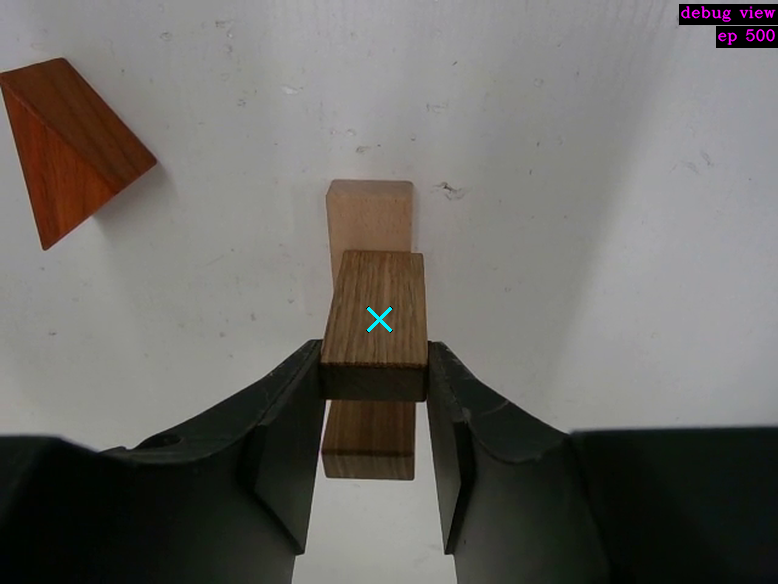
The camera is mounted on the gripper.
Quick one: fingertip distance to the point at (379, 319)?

Roughly 0.5in.

